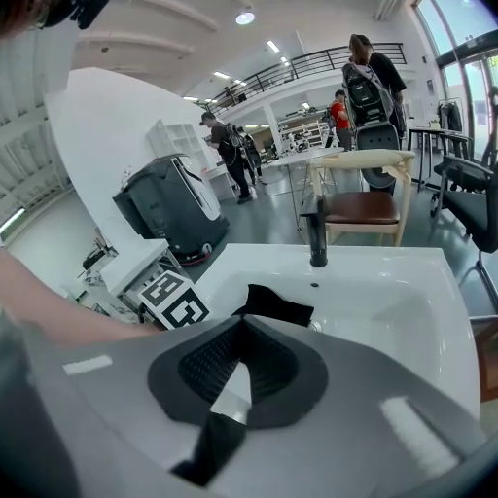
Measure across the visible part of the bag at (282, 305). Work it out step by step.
Real size: about 20.1 cm
Edge pixels: (247, 300), (314, 310)
Apparent size = sqrt((314 - 247)^2 + (310 - 300)^2) = 68 px
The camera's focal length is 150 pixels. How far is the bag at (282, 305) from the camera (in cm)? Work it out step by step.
Depth = focal length * real size / apparent size = 150 * 20.1 / 68 = 44.3 cm
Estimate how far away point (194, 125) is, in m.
2.74
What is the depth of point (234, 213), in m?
2.34
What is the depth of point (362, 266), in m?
0.29
